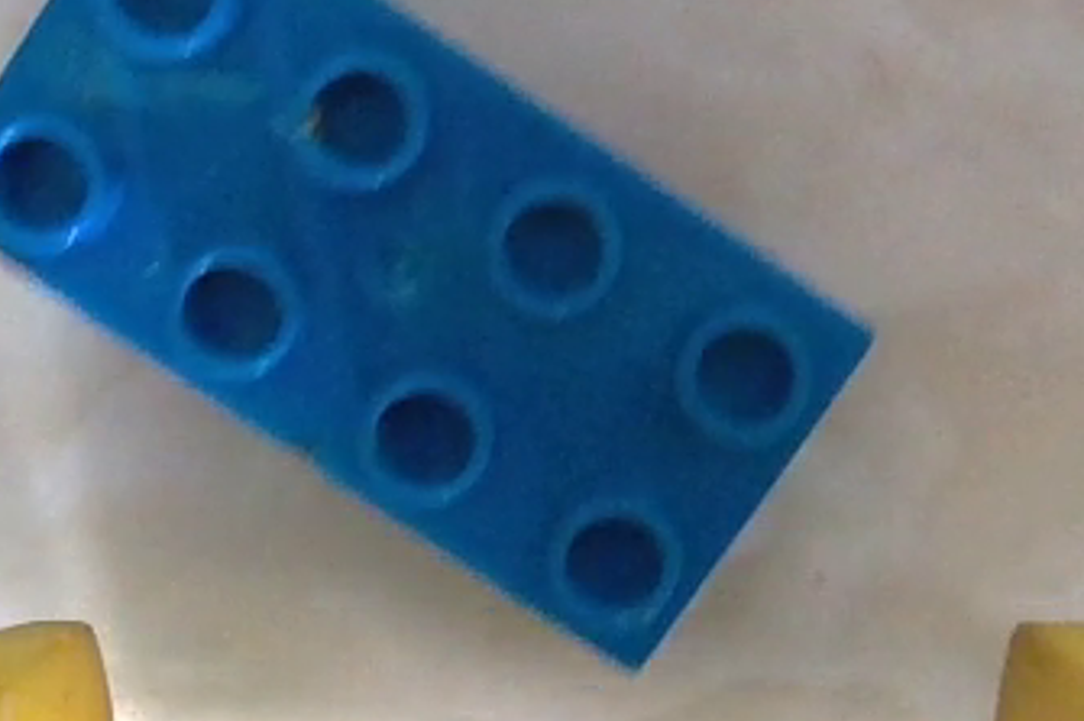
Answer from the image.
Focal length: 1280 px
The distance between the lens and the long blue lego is 9.0 centimeters.
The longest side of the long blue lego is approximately 6.2 centimeters.
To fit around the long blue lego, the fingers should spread 3.0 centimeters.
